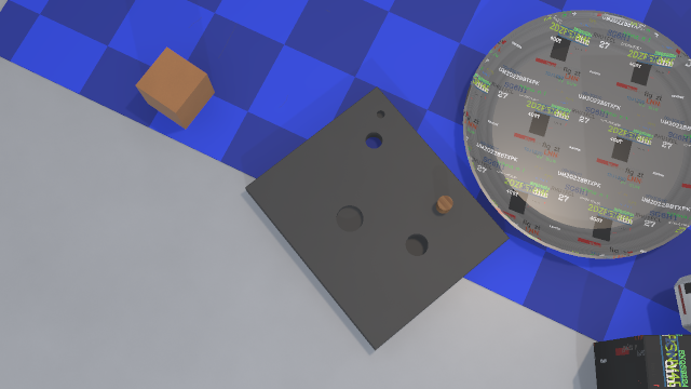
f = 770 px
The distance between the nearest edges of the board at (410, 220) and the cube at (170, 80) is 65 millimetres.
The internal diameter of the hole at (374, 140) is 12 millimetres.
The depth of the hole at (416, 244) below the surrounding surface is 10 millimetres.
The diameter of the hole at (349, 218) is 19 millimetres.
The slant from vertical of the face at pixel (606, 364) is 0 deg.
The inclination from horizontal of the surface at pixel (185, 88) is 1 deg.
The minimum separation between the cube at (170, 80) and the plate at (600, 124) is 181 millimetres.
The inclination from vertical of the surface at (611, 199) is 90 deg.
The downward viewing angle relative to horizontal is 76 deg.
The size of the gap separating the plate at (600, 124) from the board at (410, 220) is 7 millimetres.
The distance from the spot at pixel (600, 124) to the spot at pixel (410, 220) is 158 millimetres.
